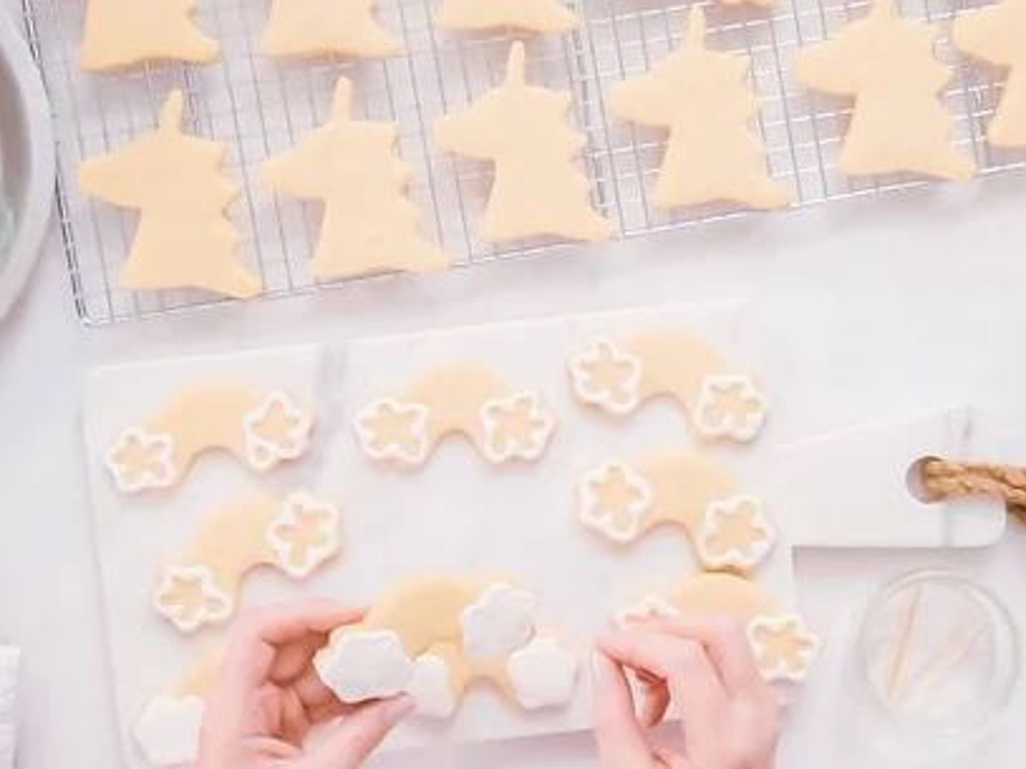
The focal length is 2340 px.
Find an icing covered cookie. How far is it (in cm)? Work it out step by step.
Position in the image: (449, 646)
Edges: (318, 656), (568, 646)
Apparent span = √((568 − 318)² + (656 − 646)²) = 250 px
Real span ≈ 9.9 cm
Distance from the camera = focal length × real span ÷ apparent span = 2340 × 9.9 ÷ 250 = 92.7 cm
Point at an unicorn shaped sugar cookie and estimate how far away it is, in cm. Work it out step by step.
Position in the image: (172, 210)
Edges: (137, 139), (220, 293)
Apparent span = √((220 − 137)² + (293 − 139)²) = 175 px
Real span ≈ 6.9 cm
Distance from the camera = focal length × real span ÷ apparent span = 2340 × 6.9 ÷ 175 = 92.3 cm
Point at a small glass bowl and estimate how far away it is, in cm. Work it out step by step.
Position in the image: (936, 656)
Edges: (911, 576), (964, 734)
Apparent span = √((964 − 911)² + (734 − 576)²) = 167 px
Real span ≈ 6.8 cm
Distance from the camera = focal length × real span ÷ apparent span = 2340 × 6.8 ÷ 167 = 95.3 cm
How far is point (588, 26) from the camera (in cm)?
95.6
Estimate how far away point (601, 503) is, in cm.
94.3
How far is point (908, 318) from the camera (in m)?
0.97
